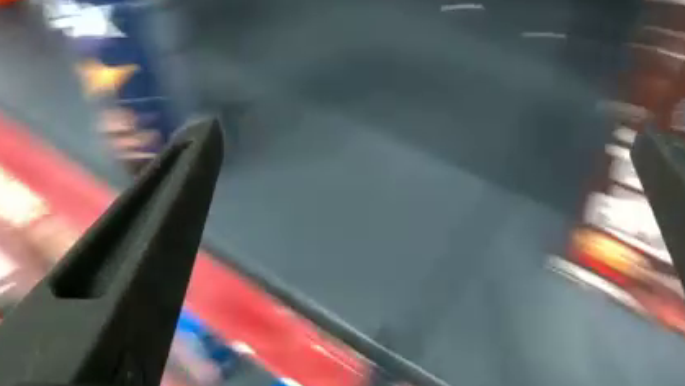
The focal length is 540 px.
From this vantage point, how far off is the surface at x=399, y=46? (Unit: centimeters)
45.5 cm
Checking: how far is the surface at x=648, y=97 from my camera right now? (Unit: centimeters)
21.1 cm
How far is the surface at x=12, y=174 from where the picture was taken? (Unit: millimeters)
374 mm
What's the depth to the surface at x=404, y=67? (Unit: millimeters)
436 mm
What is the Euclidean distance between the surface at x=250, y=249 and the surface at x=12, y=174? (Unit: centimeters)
17.7 cm
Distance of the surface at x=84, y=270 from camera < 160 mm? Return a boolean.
true
